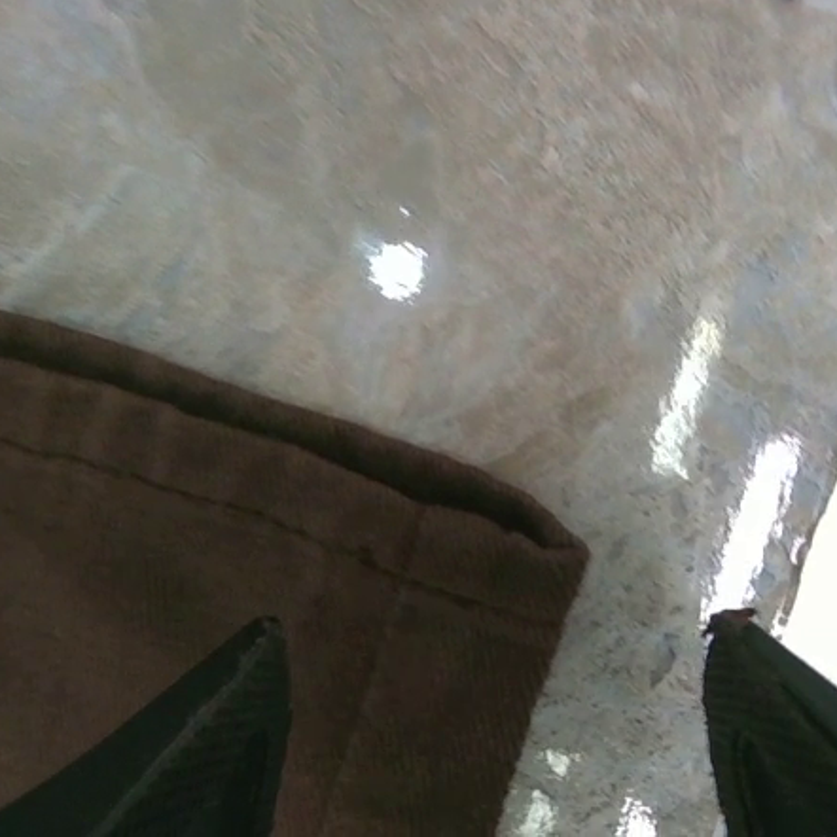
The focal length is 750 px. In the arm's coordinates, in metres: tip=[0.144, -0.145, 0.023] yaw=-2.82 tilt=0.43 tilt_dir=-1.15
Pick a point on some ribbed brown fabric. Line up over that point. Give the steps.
Ribbed brown fabric: at (89, 506)
Where the gripper would land: (500, 622)
Error right in the image ~ -0.062 m
Error up in the image ~ 0.016 m
Image right, in the arm's axes = (cos(yaw), sin(yaw)) = (cos(-2.82), sin(-2.82)) = (-0.949, -0.316)
Image up, in the arm's axes = (-sin(yaw), cos(yaw)) = (0.316, -0.949)
Move = error right * image right + error up * image up = -0.062 * (-0.949, -0.316) + 0.016 * (0.316, -0.949) = (0.064, 0.004) m
Goal = tip + move = (0.144, -0.145) + (0.064, 0.004) = (0.208, -0.141) m
Distance to move = sqrt(0.064**2 + 0.004**2) = 0.064 m
Lined up before moving (within 0.02 m)? 0.064 >= 0.02, so no
